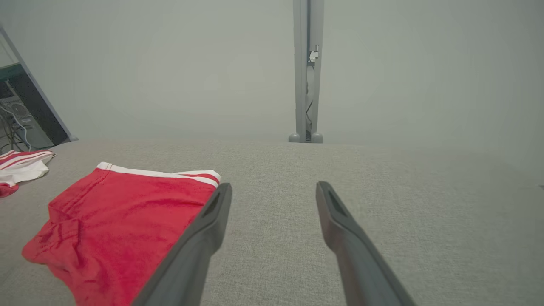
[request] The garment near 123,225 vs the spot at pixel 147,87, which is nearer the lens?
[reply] garment near 123,225
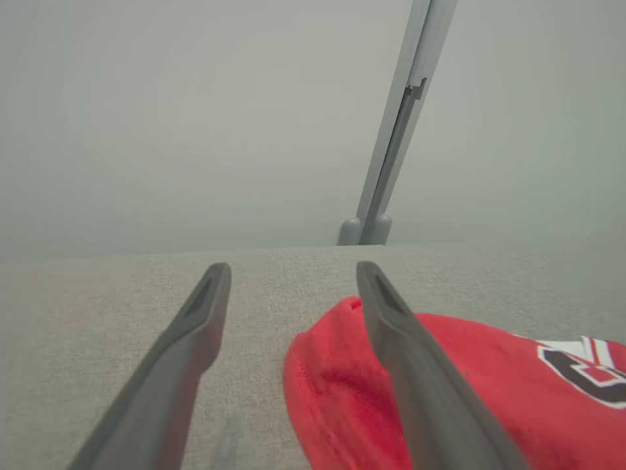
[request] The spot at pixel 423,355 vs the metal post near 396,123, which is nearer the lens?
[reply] spot at pixel 423,355
